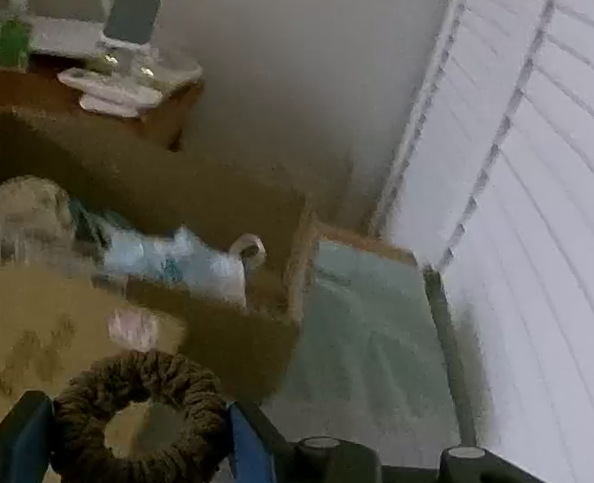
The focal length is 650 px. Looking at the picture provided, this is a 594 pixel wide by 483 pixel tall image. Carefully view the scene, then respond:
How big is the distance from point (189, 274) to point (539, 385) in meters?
0.213

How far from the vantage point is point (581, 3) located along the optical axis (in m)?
0.413

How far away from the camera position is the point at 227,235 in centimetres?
44.5

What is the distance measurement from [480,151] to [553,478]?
311 mm

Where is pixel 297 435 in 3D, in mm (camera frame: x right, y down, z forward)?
(2, 102, 340)

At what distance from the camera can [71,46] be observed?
2.869ft

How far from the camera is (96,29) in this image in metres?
0.920

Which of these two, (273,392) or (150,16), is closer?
(273,392)

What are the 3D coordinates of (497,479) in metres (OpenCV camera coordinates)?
(0.030, 0.033, 0.087)

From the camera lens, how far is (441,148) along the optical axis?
82.3 centimetres

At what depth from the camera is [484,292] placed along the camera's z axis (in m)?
0.470

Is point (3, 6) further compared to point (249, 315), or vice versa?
point (3, 6)

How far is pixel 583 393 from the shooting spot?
30.4 centimetres

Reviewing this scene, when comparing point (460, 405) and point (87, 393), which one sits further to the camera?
point (460, 405)

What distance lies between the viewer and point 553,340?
13.86 inches

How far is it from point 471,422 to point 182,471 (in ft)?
1.083

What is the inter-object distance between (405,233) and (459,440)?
526mm
